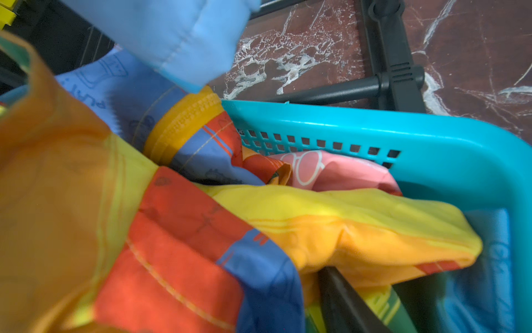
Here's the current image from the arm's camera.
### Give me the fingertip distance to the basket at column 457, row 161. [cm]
11.2 cm

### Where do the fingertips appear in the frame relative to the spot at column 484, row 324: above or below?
above

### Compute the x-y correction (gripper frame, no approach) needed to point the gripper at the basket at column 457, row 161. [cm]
right 9.9 cm, up 4.6 cm

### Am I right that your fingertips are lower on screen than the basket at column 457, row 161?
yes

